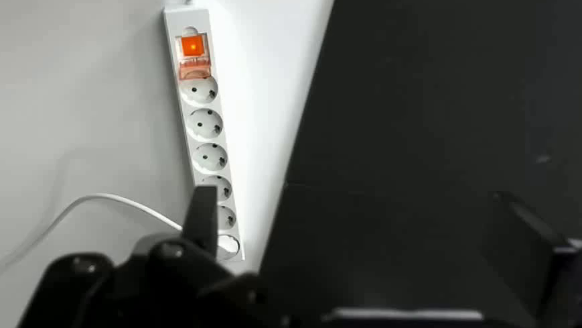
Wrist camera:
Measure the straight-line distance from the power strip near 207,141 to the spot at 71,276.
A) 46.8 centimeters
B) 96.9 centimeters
A)
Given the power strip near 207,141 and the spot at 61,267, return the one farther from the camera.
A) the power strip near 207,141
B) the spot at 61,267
A)
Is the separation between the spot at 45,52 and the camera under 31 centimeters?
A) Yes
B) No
B)
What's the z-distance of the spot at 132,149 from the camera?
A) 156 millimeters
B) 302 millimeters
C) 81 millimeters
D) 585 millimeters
D)
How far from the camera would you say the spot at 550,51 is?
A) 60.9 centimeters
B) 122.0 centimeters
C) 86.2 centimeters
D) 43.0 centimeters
A)
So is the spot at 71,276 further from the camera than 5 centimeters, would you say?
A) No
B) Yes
B)
